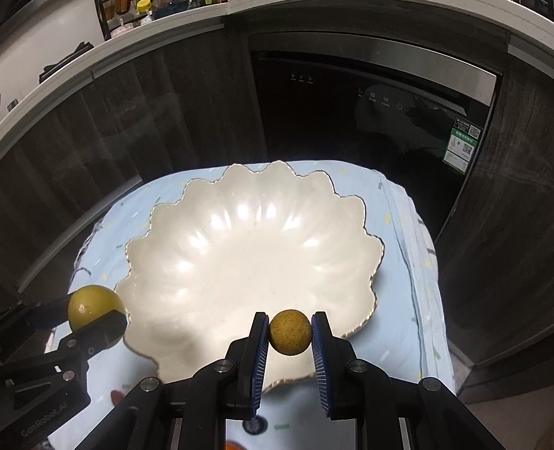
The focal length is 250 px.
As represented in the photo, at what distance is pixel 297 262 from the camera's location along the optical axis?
288 mm

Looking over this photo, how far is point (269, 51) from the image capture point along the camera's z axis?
50.4 centimetres

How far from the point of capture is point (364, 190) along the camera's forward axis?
34.7 cm

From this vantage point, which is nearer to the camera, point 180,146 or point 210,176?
point 210,176

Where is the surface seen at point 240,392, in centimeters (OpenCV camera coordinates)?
(-1.2, 4.9, 6.0)

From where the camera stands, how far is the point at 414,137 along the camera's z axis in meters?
0.350

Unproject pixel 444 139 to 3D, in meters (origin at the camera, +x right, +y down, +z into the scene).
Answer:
(0.254, -0.141, 0.302)

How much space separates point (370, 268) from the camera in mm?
209

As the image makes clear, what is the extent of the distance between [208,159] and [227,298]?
1.889 ft

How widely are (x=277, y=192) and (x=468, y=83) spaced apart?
315 millimetres

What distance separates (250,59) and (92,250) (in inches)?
23.99

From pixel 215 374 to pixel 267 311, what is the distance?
0.193 metres

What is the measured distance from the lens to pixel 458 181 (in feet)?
1.036

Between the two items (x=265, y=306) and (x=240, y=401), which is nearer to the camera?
(x=240, y=401)

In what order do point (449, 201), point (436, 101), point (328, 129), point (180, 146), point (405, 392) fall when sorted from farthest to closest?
1. point (180, 146)
2. point (328, 129)
3. point (449, 201)
4. point (436, 101)
5. point (405, 392)

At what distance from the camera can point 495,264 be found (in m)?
0.304

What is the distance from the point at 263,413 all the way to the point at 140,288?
0.629 feet

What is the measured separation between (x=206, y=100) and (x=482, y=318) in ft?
2.907

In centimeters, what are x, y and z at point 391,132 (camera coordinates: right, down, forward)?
(20.1, -17.2, 38.7)

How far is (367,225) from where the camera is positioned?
12.22 inches

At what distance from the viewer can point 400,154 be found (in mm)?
397

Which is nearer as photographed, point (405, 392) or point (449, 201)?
point (405, 392)

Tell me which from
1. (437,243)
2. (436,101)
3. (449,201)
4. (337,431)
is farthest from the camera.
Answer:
(437,243)
